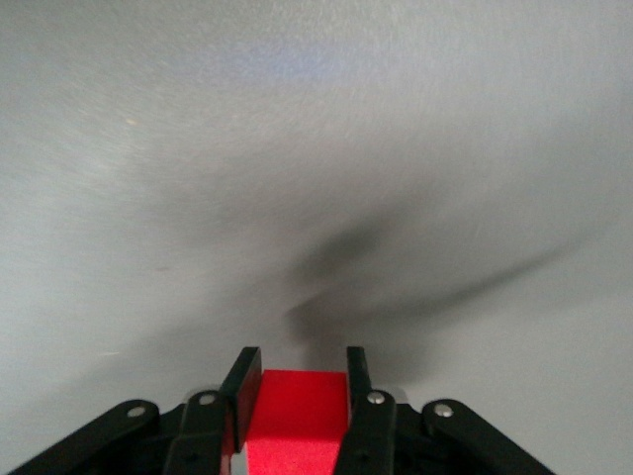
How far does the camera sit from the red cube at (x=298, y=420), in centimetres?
It's about 13.1 cm away.
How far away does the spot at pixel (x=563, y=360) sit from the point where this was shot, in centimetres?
The depth is 18.1 cm.
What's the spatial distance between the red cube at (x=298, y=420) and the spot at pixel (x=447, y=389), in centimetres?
About 9.4 cm, straight-line.
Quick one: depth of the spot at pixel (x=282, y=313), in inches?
About 6.9 in from the camera.
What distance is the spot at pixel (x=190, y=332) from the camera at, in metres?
Depth: 0.180 m.
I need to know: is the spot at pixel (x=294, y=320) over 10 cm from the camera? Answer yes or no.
Yes.
